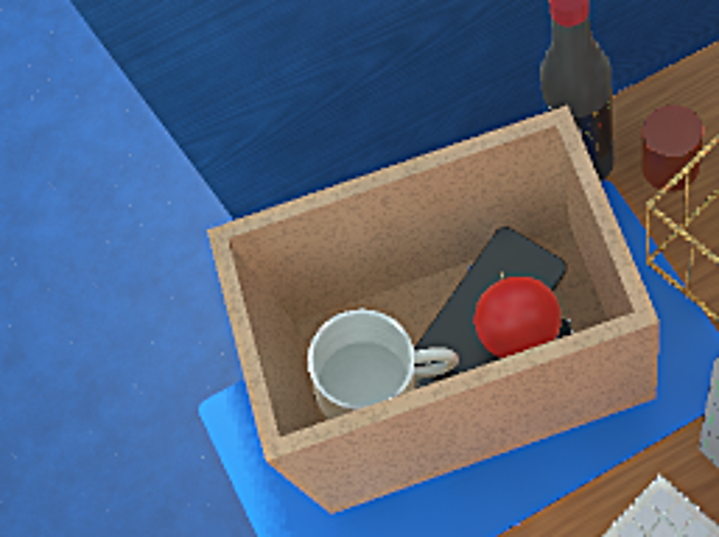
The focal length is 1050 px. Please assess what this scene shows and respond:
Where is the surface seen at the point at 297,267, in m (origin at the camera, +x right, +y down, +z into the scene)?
(-0.050, 0.000, 0.913)

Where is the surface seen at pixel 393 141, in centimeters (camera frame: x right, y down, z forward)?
(4.7, -16.7, 141.9)

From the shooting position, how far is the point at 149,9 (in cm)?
109.7

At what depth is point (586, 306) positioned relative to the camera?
93.1 centimetres

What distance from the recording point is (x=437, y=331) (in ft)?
2.886

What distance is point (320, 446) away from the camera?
76.4cm

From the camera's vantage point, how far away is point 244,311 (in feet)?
2.686

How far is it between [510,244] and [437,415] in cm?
19.1

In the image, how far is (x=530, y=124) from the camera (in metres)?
0.831

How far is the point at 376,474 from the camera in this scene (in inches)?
33.46

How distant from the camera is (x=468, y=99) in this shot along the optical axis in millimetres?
1413

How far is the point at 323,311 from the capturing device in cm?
99.2

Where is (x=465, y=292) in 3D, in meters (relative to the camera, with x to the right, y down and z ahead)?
(0.090, 0.020, 0.887)
